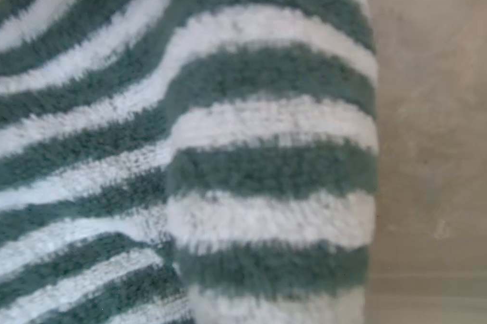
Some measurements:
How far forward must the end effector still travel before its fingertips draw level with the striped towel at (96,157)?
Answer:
24 mm
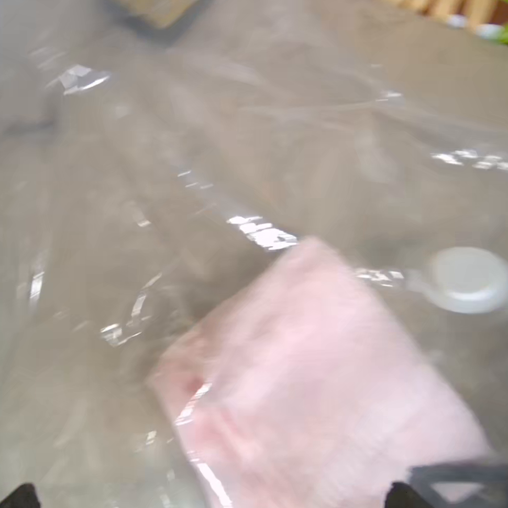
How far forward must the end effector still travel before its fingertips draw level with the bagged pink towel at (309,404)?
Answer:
119 mm
